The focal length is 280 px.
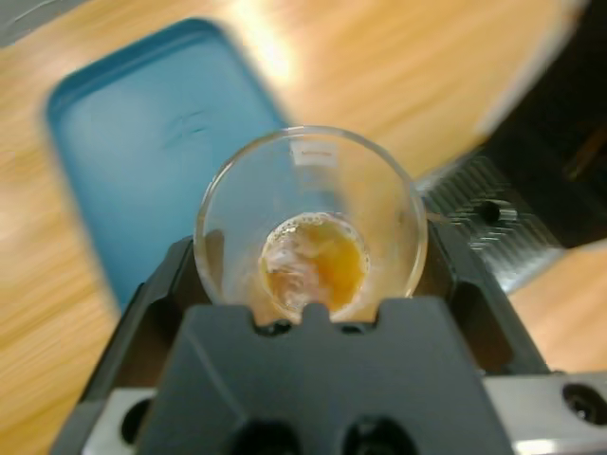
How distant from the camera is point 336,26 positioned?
0.24m

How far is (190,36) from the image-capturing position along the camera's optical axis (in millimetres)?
233

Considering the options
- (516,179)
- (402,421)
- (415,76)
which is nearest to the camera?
(402,421)

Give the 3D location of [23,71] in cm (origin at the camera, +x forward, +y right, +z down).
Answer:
(23.8, -25.6, -15.6)

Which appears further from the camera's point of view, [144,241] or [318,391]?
[144,241]

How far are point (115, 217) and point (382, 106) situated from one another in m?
0.22

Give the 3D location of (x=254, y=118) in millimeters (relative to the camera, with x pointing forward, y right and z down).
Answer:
(219, -43, -99)

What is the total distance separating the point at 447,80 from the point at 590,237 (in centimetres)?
15.5

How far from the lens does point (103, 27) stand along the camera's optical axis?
246mm

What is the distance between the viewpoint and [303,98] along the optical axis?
0.23 m

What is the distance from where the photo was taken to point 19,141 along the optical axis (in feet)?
0.73

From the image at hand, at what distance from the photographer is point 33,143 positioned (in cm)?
22.1

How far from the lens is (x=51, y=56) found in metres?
0.24

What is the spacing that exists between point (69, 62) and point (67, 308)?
0.700ft

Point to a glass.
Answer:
(311, 227)

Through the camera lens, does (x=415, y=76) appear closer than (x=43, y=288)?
No

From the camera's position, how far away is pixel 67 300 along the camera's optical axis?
19.4cm

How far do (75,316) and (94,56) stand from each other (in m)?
0.22
